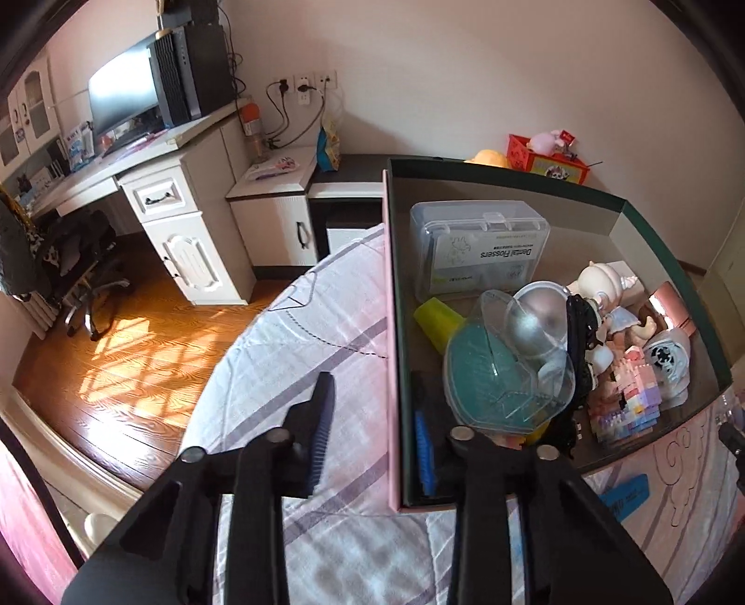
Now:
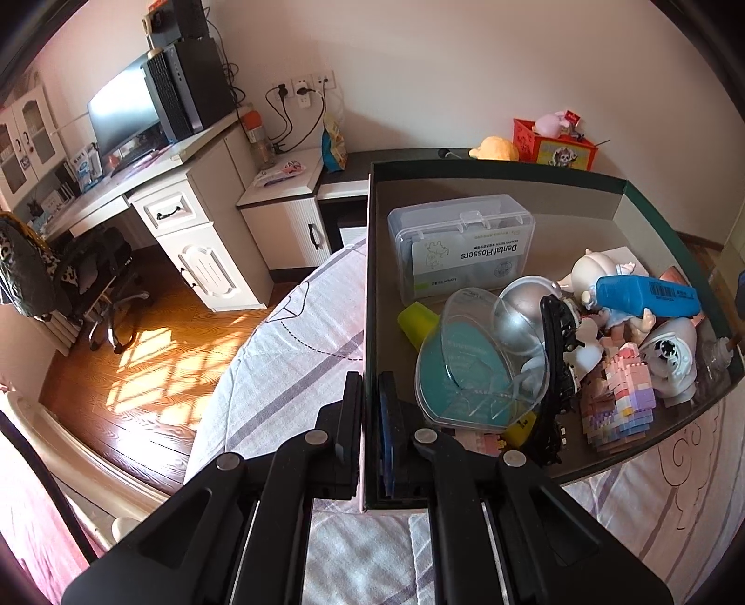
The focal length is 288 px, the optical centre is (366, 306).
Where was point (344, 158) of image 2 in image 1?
[338, 159]
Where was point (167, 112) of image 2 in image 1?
[167, 95]
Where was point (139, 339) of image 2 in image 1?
[116, 327]
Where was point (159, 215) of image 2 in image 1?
[148, 200]
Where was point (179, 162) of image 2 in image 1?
[175, 146]
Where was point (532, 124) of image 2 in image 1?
[527, 140]
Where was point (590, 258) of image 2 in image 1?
[597, 267]
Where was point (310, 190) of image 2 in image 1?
[302, 187]
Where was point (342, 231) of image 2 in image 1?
[330, 231]
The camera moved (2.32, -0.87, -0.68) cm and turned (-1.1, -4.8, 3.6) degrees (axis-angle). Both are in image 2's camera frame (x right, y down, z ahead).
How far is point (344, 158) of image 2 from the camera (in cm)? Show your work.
Same point in image 1: (338, 159)
Lens distortion: too large to triangulate
Estimated depth ≈ 101.4 cm
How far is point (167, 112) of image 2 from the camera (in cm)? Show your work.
Same point in image 1: (167, 95)
Lens distortion: too large to triangulate
Estimated depth ≈ 61.7 cm
